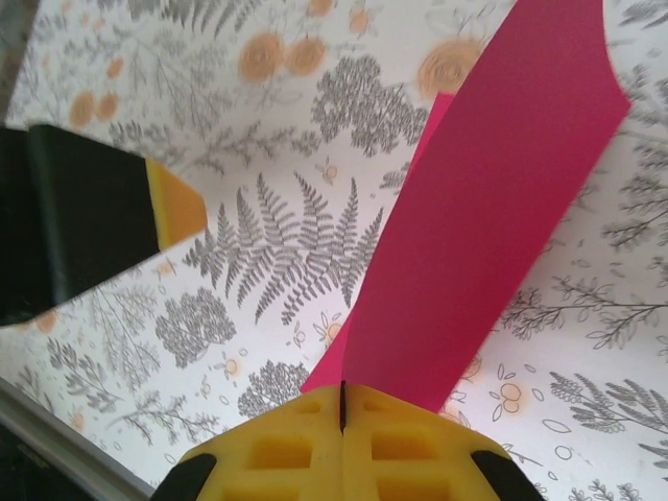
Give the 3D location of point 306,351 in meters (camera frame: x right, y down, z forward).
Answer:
(-0.019, 0.062, 0.249)

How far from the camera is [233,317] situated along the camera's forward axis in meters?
0.277

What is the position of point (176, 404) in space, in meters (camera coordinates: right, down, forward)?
(-0.114, 0.110, 0.288)

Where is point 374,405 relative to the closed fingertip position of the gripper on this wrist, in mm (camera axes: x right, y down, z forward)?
(6, -5, -13)

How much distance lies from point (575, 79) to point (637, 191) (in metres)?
0.075

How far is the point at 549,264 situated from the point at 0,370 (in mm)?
487

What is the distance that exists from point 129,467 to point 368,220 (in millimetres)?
254

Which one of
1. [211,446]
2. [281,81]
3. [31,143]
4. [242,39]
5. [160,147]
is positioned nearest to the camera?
[211,446]

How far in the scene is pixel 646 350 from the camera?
0.175 m

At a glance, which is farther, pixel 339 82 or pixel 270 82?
pixel 270 82

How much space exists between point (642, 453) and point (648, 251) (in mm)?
87

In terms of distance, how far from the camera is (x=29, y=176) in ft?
0.430

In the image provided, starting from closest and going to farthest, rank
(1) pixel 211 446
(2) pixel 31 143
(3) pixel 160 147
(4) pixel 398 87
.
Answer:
(1) pixel 211 446, (2) pixel 31 143, (4) pixel 398 87, (3) pixel 160 147

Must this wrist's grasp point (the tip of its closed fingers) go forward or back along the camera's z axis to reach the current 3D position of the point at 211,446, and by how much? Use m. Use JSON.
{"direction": "back", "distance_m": 0.028}

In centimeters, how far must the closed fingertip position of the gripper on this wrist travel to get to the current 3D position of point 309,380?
15.8

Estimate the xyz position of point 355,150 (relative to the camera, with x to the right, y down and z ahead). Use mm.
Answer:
(11, -62, 254)

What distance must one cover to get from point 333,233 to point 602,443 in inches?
6.69

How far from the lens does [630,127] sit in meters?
0.190

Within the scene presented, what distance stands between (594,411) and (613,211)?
9.2 cm

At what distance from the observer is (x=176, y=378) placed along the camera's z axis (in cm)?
29.2

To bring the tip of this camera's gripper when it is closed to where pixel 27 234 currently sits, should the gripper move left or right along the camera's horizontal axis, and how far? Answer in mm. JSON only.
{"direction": "left", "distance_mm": 100}

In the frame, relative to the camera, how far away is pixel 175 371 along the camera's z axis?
29.3cm

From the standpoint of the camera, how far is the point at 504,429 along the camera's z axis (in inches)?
7.68

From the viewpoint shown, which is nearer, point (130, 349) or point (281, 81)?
point (281, 81)

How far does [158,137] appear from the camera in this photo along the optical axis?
340 millimetres

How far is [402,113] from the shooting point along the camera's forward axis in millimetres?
244

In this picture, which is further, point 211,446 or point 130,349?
point 130,349
